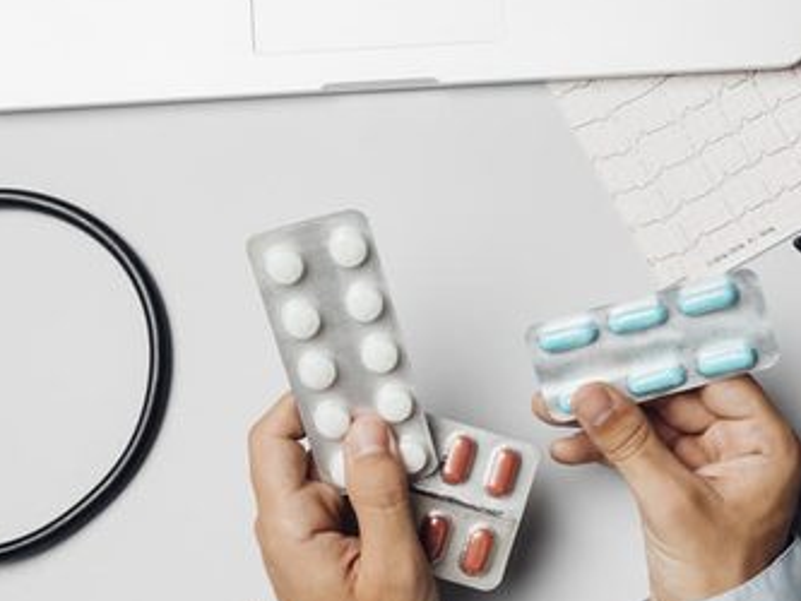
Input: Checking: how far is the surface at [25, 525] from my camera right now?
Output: I'd estimate 80.1 centimetres.
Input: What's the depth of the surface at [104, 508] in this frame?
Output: Its depth is about 79.6 centimetres.
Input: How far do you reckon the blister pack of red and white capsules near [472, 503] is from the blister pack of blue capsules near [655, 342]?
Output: About 8.7 centimetres, straight-line.
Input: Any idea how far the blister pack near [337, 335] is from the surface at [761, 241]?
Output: That's roughly 17.1 centimetres.
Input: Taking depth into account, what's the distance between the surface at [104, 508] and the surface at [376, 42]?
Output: Around 20.5 centimetres, point to point.
